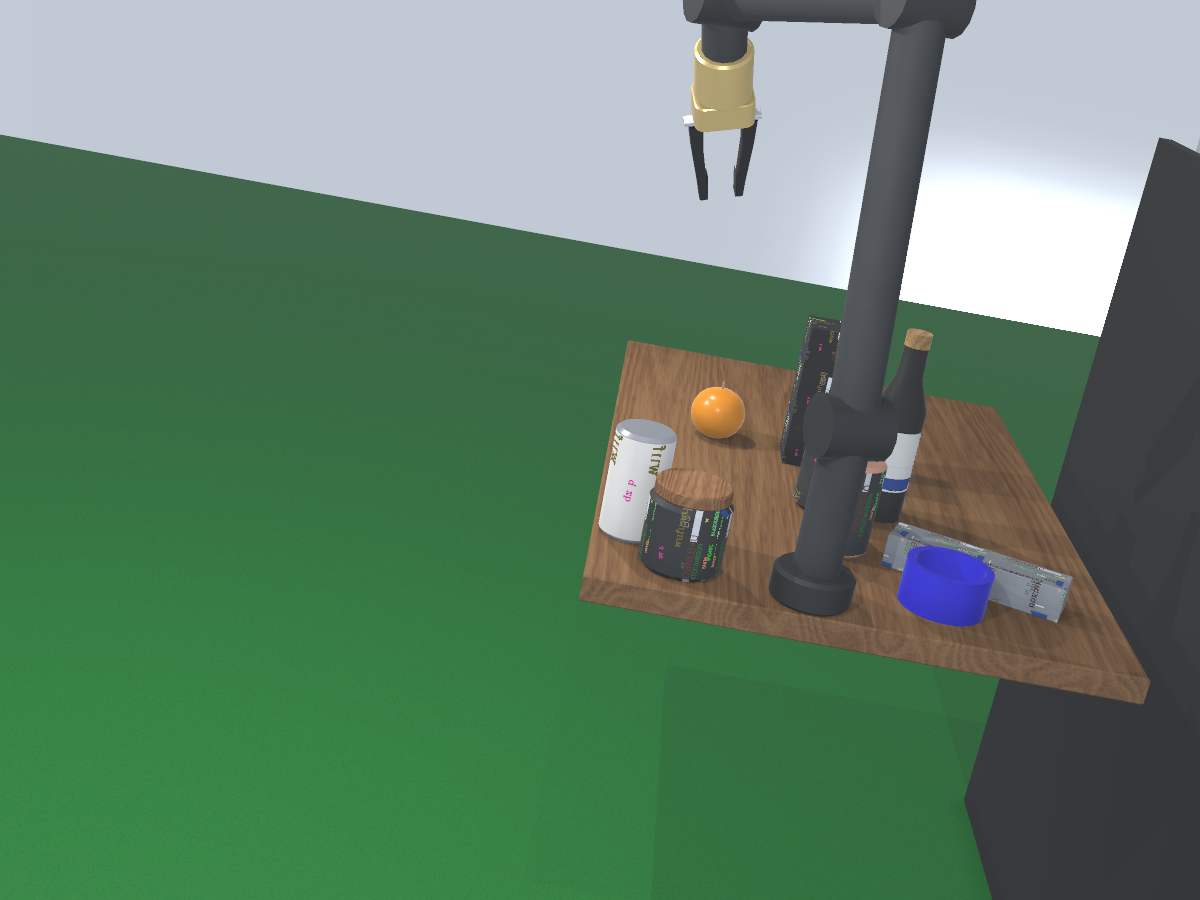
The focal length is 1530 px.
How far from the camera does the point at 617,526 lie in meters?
1.64

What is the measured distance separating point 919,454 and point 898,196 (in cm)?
71.8

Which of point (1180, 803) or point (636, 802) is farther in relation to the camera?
point (636, 802)

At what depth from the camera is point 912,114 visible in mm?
1429

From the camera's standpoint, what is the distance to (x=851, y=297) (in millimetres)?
1483

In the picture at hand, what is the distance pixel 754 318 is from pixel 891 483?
3768mm

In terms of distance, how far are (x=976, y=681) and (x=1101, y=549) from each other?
970 millimetres

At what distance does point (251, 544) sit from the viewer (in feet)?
10.16

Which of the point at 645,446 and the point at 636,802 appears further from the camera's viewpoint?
the point at 636,802

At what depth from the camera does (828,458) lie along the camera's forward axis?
1511 millimetres

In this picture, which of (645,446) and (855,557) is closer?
(645,446)

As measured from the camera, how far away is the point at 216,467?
3434 millimetres

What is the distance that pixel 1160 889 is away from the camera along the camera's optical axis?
1.75 m

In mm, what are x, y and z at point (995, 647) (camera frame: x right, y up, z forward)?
(403, -201, 1555)

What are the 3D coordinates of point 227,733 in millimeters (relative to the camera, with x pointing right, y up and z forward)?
(-596, -454, 2442)

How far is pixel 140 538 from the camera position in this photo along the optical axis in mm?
3038

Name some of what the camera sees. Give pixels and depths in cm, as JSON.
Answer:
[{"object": "can", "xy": [634, 476], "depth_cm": 161.5}]

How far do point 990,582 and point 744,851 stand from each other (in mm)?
947
